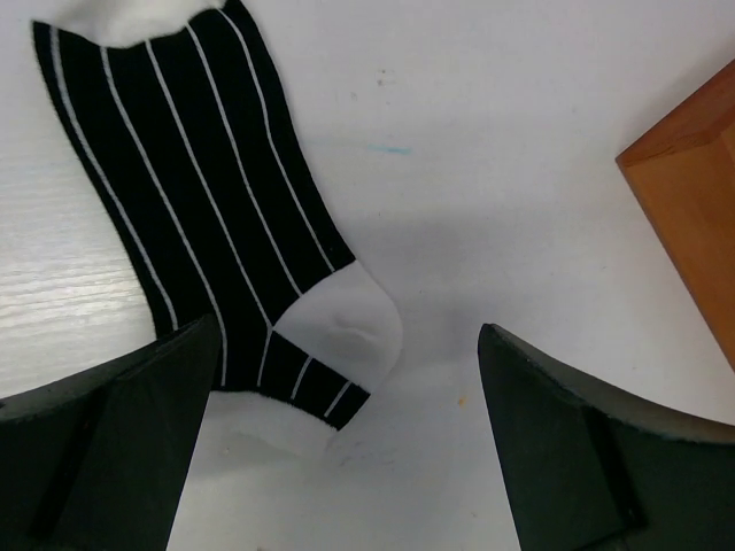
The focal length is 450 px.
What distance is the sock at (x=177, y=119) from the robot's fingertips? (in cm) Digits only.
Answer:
10.4
